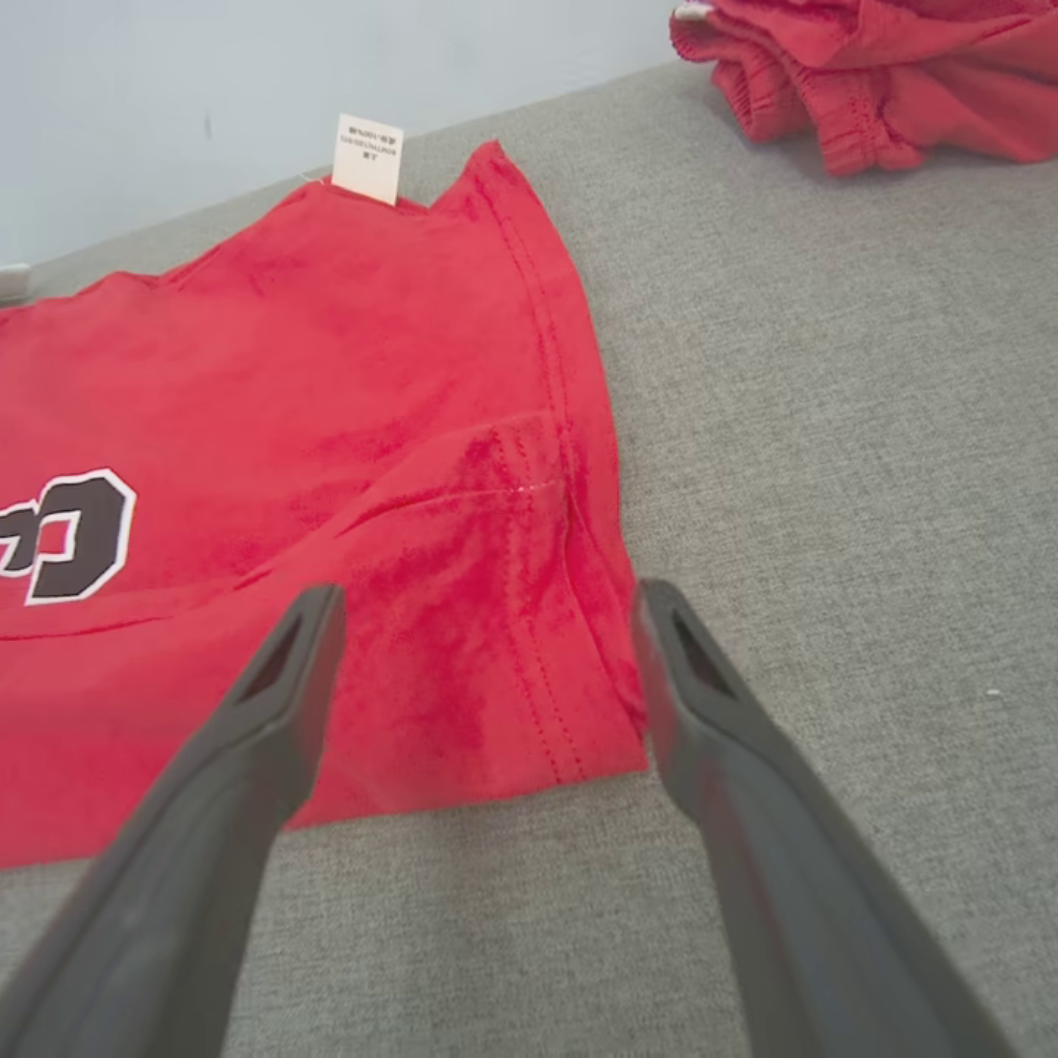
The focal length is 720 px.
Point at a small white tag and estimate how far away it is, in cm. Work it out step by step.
Pixel: (365, 174)
Endpoints: (362, 195), (373, 122)
Size in pixels = √((373 - 362)² + (195 - 122)²) = 74 px
True size ≈ 2.7 cm
Distance = focal length · true size / size in pixels = 720 · 2.7 / 74 = 26.3 cm
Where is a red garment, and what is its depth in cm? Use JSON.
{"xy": [998, 78], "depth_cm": 22.3}
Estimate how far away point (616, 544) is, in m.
0.175
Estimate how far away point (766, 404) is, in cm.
19.8
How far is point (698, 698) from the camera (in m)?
0.088
